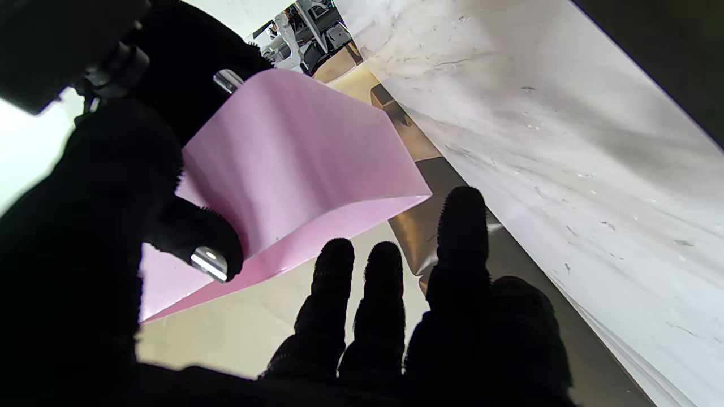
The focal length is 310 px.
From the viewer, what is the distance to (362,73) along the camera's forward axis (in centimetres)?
94.7

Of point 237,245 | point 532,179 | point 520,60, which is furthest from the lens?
point 532,179

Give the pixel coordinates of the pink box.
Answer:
(294,163)

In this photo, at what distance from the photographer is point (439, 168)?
2.187ft

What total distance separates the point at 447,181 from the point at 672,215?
0.479 m

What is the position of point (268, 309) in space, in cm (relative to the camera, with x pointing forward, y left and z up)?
(62.4, 18.2, -20.4)

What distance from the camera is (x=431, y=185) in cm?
64.9

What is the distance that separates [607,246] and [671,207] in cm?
10.6

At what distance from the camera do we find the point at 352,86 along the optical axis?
0.934 metres

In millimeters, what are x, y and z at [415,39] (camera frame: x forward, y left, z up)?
(369, -68, 203)

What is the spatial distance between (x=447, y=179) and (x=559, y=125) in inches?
17.05

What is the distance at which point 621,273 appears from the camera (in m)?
0.260

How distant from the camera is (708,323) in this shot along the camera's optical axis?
19.2 cm

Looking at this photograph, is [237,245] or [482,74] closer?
[237,245]

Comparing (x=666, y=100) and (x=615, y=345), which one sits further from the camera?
(x=615, y=345)

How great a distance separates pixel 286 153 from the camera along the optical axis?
113 mm

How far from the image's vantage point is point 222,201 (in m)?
0.122

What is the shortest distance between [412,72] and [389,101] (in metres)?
0.367
